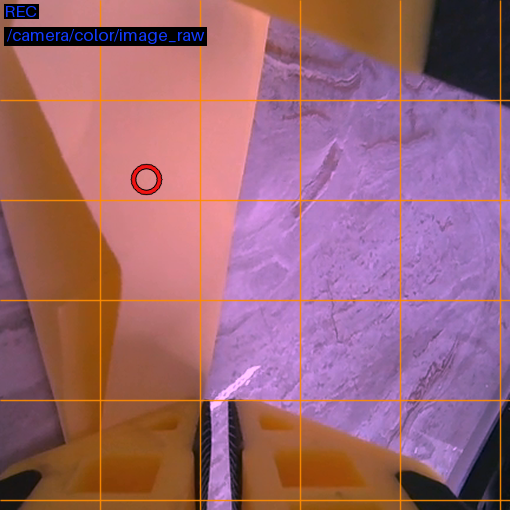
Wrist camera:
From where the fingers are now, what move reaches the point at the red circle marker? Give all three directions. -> 12 mm to the left, 49 mm up, 6 mm forward
